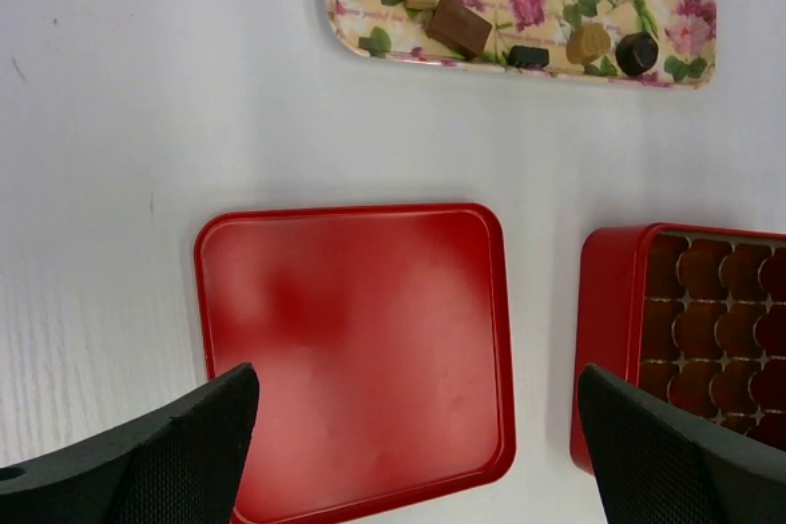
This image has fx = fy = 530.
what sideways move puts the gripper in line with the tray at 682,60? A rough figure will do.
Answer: The lateral shift required before the jaws line up with the tray at 682,60 is 8 in to the right.
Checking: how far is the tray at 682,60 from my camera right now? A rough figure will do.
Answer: In this image, the depth of the tray at 682,60 is roughly 16 in.
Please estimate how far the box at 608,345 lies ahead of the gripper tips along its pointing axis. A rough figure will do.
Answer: Along the tool axis, the box at 608,345 sits beyond the tool tip by 5 in.
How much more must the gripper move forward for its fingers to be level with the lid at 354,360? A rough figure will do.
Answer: In the gripper's forward direction, the gap from the tips to the lid at 354,360 measures 4 in.
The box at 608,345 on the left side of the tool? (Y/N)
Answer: N
